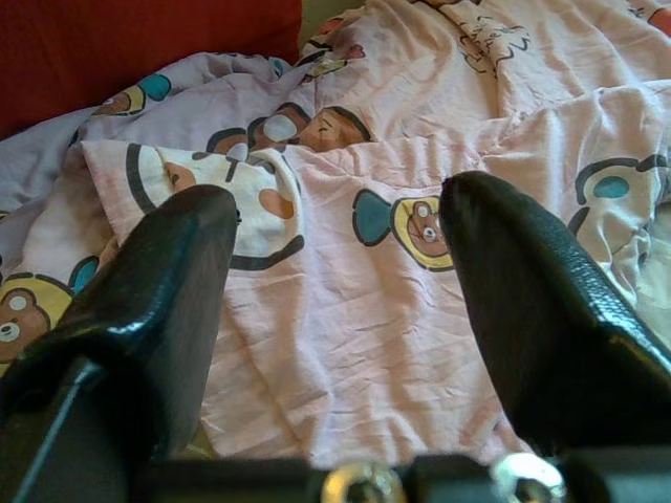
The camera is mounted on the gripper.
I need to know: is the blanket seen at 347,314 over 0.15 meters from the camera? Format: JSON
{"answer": true}
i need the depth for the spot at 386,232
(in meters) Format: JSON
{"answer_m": 0.366}
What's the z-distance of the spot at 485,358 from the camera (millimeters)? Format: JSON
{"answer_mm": 85}
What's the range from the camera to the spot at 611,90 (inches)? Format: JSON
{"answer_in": 16.3}
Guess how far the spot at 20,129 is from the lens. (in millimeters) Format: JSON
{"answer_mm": 421}
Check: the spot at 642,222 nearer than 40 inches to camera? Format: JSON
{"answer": true}
